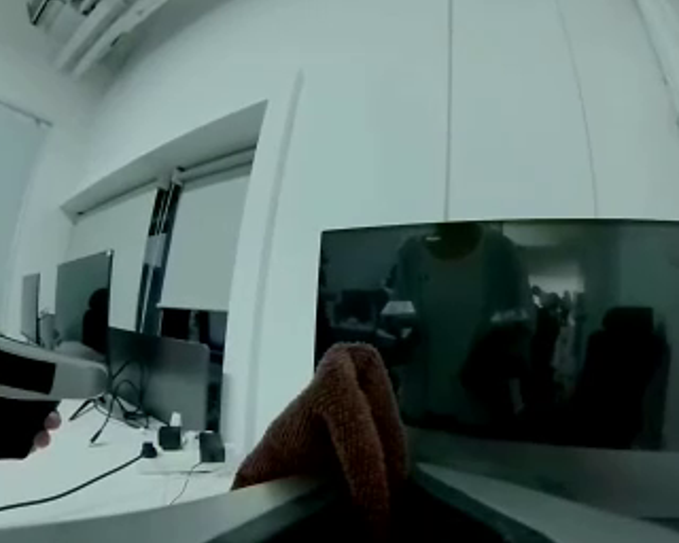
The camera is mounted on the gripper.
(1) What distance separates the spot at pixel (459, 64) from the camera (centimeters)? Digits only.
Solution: 72.1
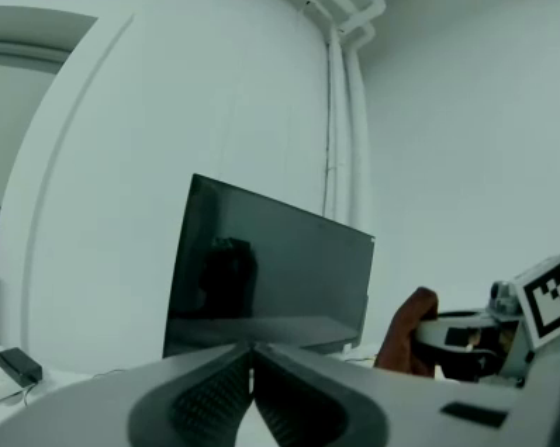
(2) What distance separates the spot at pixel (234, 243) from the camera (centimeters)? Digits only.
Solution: 40.2
